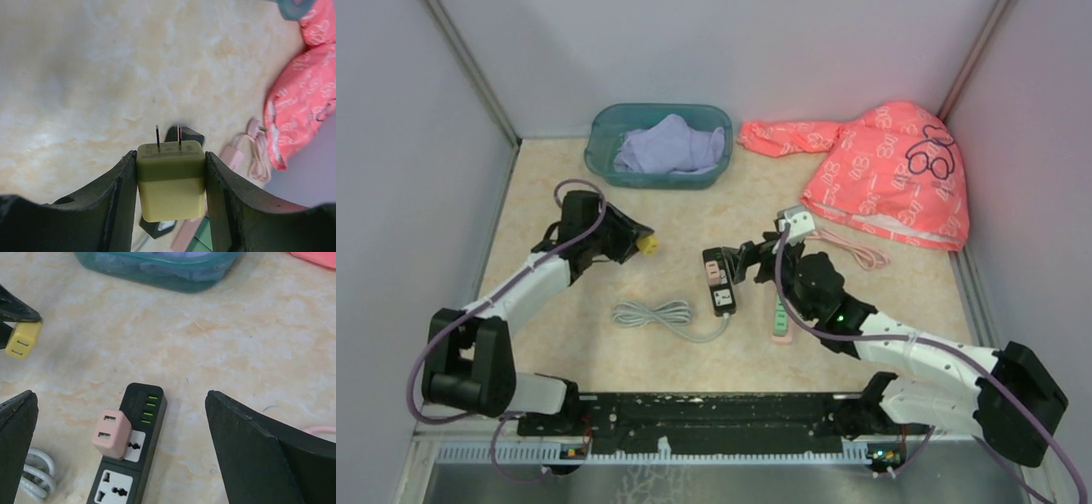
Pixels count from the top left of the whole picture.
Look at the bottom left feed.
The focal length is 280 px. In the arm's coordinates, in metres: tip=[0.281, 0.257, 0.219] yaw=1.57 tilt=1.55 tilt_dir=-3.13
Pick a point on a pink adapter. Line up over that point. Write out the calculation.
Pink adapter: pixel (112, 433)
Spot straight below the gripper: (170, 493)
Error right in the picture ≈ -0.045 m
Error up in the picture ≈ 0.039 m
Picture right, in the arm's axes = (cos(yaw), sin(yaw)) = (cos(1.57), sin(1.57)) = (0.001, 1.000)
Picture up, in the arm's axes = (-sin(yaw), cos(yaw)) = (-1.000, 0.001)
Move = error right × picture right + error up × picture up = -0.045 × (0.001, 1.000) + 0.039 × (-1.000, 0.001) = (-0.039, -0.045) m
New position = tip + move = (0.281, 0.257) + (-0.039, -0.045) = (0.242, 0.212) m
Distance to move = √((-0.039)² + (-0.045)²) = 0.060 m
Already lined up (within 0.02 m)? 0.060 ≥ 0.02, so no
